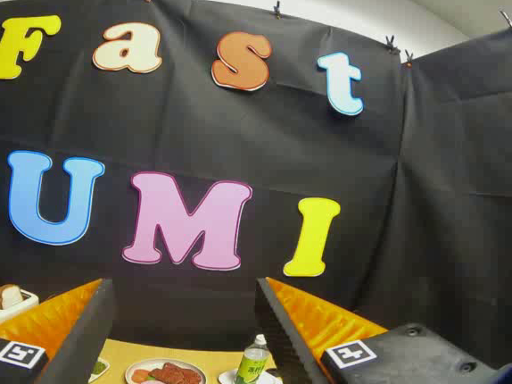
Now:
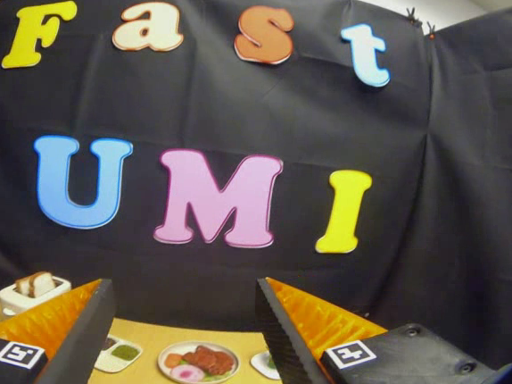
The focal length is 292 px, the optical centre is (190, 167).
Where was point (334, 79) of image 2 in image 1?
[308, 107]
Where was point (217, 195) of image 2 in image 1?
[186, 218]
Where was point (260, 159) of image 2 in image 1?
[231, 185]
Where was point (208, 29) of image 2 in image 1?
[187, 52]
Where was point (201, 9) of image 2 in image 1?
[182, 32]
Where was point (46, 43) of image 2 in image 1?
[28, 56]
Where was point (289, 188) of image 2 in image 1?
[258, 214]
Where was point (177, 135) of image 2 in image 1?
[149, 157]
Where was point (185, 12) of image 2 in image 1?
[166, 34]
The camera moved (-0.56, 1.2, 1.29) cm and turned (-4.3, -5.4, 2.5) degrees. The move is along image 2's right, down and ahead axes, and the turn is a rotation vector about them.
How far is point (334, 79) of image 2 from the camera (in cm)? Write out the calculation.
In image 1: (308, 107)
Lens distortion: too large to triangulate
Estimated depth ~ 77.4 cm
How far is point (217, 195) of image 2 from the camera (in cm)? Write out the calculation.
In image 1: (186, 218)
Lens distortion: too large to triangulate
Estimated depth ~ 79.7 cm
